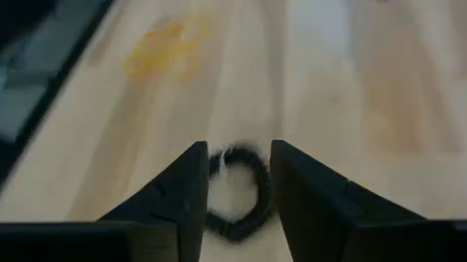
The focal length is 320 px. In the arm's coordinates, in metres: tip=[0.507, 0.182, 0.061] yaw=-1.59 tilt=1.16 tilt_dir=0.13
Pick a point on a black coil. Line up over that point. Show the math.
Black coil: pixel (240, 154)
Going straight down, the gripper lands at: (279, 228)
Error right in the image ≈ -0.016 m
Error up in the image ≈ 0.043 m
Image right, in the arm's axes = (cos(yaw), sin(yaw)) = (cos(-1.59), sin(-1.59)) = (-0.019, -1.000)
Image up, in the arm's axes = (-sin(yaw), cos(yaw)) = (1.000, -0.019)
Move = error right * image right + error up * image up = -0.016 * (-0.019, -1.000) + 0.043 * (1.000, -0.019) = (0.043, 0.015) m
Goal = tip + move = (0.507, 0.182) + (0.043, 0.015) = (0.550, 0.197) m
Length of the move = sqrt(0.043^2 + 0.015^2) = 0.046 m
Lined up to begin with (within 0.02 m)? 0.046 >= 0.02, so no
